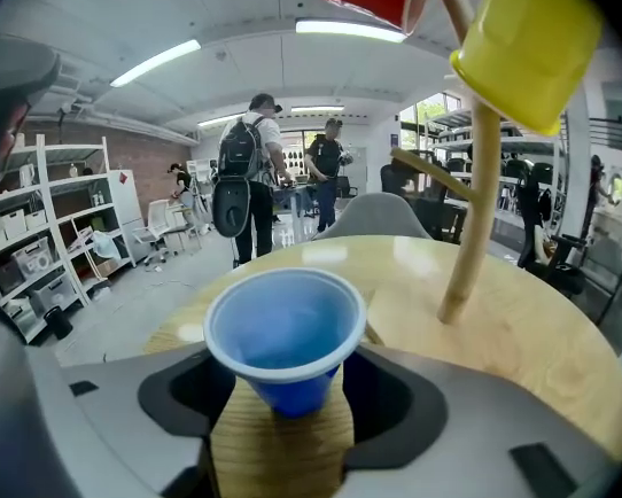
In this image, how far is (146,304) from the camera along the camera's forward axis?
1.270 metres

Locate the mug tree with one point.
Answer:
[474,194]

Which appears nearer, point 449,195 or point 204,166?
point 449,195

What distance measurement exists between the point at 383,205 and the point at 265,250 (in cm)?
116.2

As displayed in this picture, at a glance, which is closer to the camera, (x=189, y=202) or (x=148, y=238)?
(x=148, y=238)

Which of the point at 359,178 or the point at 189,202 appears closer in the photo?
the point at 189,202

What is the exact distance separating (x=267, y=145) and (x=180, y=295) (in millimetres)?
1654

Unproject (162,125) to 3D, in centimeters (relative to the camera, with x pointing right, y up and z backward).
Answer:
(-369.3, 326.3, -301.2)

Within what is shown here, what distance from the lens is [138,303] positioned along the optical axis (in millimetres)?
1265

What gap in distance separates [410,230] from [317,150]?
6.463ft

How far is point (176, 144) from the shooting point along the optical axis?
4057mm

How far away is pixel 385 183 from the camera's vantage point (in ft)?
4.475

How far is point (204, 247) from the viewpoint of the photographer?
283.2 centimetres

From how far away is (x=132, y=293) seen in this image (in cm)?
140.9

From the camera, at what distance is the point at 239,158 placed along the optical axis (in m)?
1.191

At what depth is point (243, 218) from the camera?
1.308 metres

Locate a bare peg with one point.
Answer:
(427, 168)

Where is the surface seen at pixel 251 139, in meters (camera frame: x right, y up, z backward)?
(-0.426, 0.832, -1.150)

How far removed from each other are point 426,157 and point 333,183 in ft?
4.518
